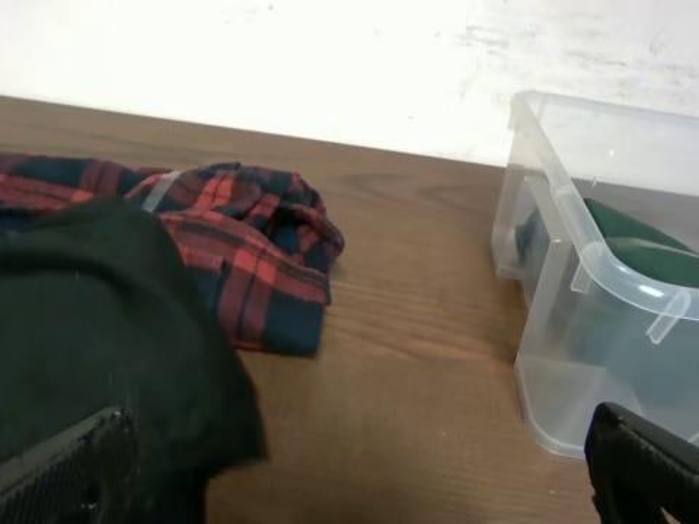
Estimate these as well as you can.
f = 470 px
Which of these is closer to the viewer: pixel <388, 351> or pixel <207, 300>?
1: pixel <207, 300>
2: pixel <388, 351>
1: pixel <207, 300>

How far does the camera sit from pixel <306, 54>?
1: 842 millimeters
2: 1275 millimeters
3: 557 millimeters
4: 1929 millimeters
3: 557 millimeters

I want the one farther from the camera, pixel <315, 419> or pixel <299, 226>.
1: pixel <315, 419>
2: pixel <299, 226>
2: pixel <299, 226>

Which one is closer to the lens, pixel <85, 379> or pixel <318, 297>, in this image?
1: pixel <85, 379>
2: pixel <318, 297>
1: pixel <85, 379>

